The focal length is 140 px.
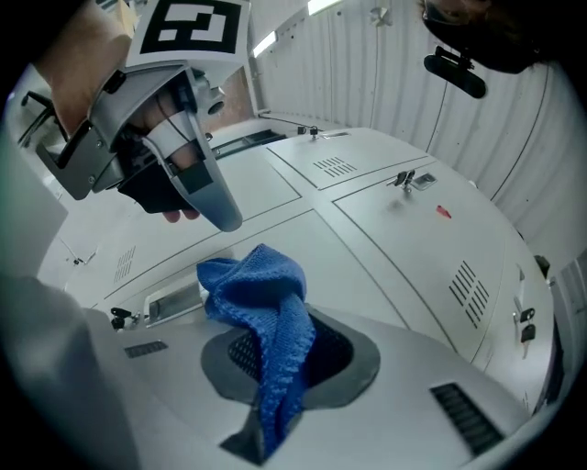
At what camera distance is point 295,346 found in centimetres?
6.0

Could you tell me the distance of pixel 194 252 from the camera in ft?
0.512

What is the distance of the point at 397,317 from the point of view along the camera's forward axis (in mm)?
95

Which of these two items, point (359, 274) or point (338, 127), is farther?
point (338, 127)

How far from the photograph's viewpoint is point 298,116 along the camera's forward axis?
236.6cm

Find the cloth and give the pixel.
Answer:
(261, 294)

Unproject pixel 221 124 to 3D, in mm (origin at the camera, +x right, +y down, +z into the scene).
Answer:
(-2107, -3184, 3101)

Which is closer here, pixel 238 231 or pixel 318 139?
pixel 238 231

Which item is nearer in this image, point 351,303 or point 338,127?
point 351,303

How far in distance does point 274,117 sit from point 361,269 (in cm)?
401.6

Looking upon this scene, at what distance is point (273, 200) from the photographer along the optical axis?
0.655ft

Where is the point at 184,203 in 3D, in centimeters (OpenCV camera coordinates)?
(-10.5, -3.0, 11.1)

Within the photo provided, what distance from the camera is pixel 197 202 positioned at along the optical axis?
0.090 metres

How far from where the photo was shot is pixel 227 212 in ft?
0.365

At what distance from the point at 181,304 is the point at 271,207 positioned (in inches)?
6.48

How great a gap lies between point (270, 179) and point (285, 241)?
14.0cm

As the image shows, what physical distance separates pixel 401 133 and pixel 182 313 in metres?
1.911

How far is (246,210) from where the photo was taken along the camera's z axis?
0.192 meters
